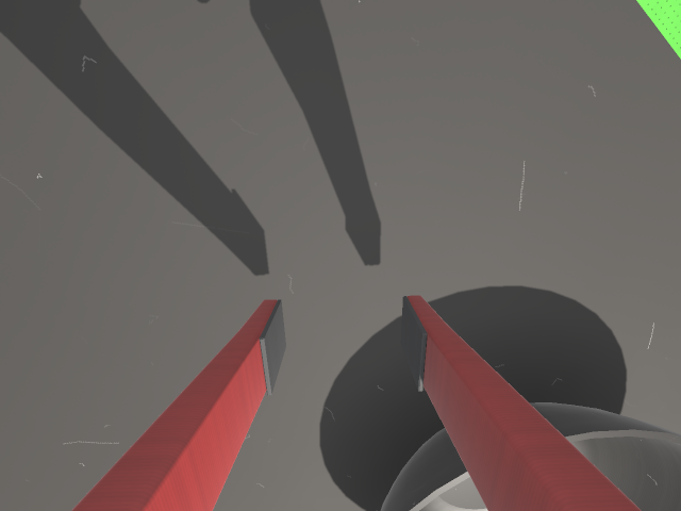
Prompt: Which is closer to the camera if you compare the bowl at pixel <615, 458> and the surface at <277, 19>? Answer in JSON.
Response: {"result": "surface at <277, 19>"}

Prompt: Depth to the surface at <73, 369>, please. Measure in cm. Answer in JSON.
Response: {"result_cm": 11.7}

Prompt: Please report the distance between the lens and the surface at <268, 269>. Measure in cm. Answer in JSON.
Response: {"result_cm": 10.9}

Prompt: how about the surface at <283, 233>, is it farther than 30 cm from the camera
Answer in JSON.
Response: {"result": false}

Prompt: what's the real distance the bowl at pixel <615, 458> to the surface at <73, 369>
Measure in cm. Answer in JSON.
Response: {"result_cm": 26.6}

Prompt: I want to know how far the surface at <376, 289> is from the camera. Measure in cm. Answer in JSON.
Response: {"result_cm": 11.5}

